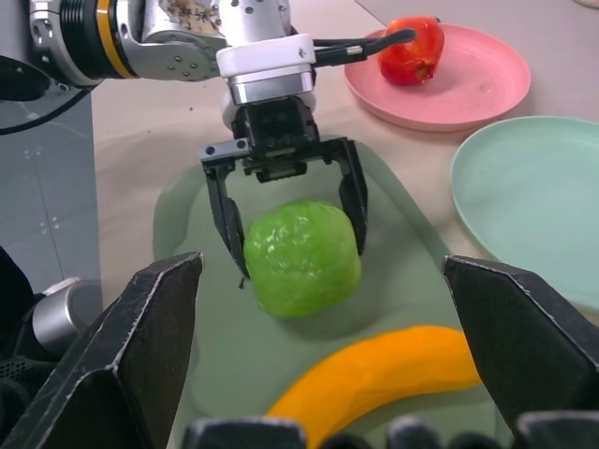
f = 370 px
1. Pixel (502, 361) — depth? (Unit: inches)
roughly 3.0 in
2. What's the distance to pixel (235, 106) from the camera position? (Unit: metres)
roughly 0.214 m
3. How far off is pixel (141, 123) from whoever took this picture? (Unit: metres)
roughly 0.393 m
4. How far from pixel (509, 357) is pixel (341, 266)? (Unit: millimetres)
roughly 139 mm
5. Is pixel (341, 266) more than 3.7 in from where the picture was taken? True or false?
true
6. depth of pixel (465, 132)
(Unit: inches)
roughly 13.8 in
